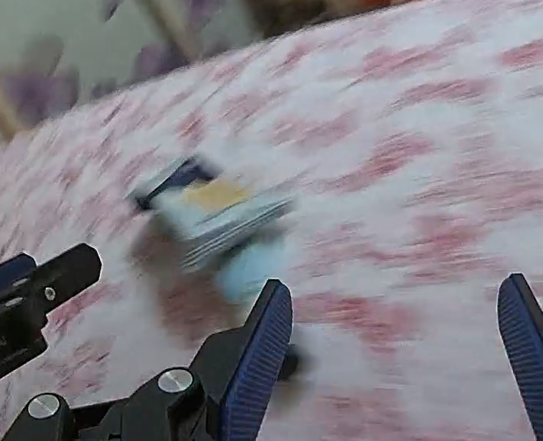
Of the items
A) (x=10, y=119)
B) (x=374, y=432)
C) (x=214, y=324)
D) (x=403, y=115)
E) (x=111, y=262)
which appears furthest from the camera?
(x=10, y=119)

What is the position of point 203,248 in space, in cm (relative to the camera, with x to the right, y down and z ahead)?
(-3.3, 1.3, 22.2)

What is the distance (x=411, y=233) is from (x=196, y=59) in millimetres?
1708

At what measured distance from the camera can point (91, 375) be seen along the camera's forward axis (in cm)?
25.2

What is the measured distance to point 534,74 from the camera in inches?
9.16

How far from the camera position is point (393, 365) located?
0.17 meters

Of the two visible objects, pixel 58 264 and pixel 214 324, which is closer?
pixel 58 264

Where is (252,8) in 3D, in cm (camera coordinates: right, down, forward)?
(-13.7, -104.5, 220.2)

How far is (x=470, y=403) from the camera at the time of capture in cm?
14.8

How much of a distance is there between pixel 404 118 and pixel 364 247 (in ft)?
0.30

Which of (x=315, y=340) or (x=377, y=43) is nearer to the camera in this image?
(x=315, y=340)

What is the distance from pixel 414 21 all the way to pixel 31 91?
110.7 centimetres

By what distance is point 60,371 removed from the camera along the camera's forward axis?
26.7 centimetres

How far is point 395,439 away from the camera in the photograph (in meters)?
0.15

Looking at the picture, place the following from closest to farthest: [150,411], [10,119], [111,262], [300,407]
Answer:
[150,411], [300,407], [111,262], [10,119]

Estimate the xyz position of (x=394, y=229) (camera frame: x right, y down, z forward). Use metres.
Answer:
(0.057, 0.004, 0.214)

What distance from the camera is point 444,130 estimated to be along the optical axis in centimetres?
24.0

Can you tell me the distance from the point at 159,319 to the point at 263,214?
8.4 centimetres

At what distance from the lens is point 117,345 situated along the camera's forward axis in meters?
0.26

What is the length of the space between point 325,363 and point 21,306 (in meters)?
0.12

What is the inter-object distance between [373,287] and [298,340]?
0.04m

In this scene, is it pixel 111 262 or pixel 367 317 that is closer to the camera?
pixel 367 317

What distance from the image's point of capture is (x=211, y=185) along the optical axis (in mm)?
265
